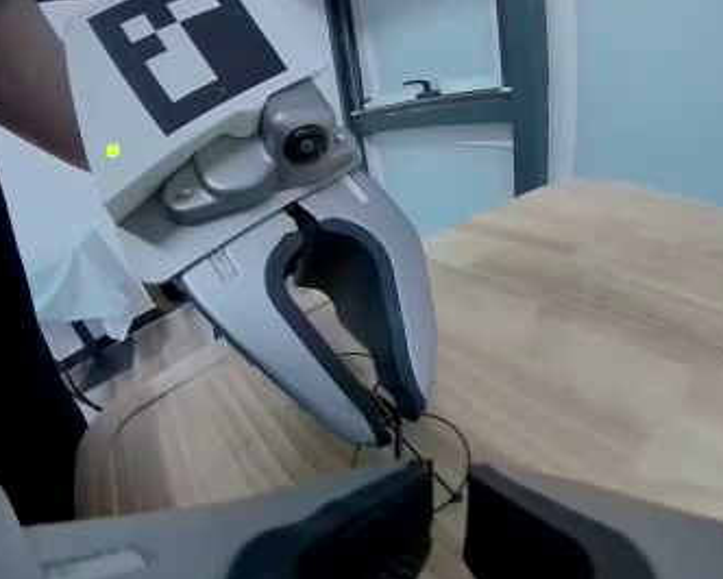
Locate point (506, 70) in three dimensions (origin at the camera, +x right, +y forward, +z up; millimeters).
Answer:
(389, 796, 650)

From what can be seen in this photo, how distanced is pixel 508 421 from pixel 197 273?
15.6cm

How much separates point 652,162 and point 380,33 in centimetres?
120.0

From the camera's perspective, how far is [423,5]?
0.99m

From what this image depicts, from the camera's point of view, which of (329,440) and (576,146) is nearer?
(329,440)

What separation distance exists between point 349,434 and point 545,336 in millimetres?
144

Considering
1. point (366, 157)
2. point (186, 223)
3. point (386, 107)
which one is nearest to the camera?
point (186, 223)

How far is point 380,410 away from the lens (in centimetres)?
13.4

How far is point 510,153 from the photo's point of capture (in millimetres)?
973

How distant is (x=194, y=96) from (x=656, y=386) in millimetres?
251

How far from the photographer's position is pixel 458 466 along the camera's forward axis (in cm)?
13.6

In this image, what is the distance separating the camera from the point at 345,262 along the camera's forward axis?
161mm

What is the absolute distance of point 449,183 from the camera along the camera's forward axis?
1.27 meters

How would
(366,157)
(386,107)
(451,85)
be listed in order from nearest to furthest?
(451,85) → (386,107) → (366,157)

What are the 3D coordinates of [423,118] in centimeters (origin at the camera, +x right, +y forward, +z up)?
(21.9, 119.4, 67.2)

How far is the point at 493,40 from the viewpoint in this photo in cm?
85.2

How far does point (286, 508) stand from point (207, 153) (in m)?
0.12

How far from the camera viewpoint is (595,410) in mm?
134

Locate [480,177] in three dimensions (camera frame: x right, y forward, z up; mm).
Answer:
(425, 1127, 423)

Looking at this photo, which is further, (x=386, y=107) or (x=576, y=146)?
(x=386, y=107)

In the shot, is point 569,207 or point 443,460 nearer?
point 443,460

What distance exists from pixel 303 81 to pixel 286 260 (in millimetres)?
71

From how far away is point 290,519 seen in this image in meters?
0.07
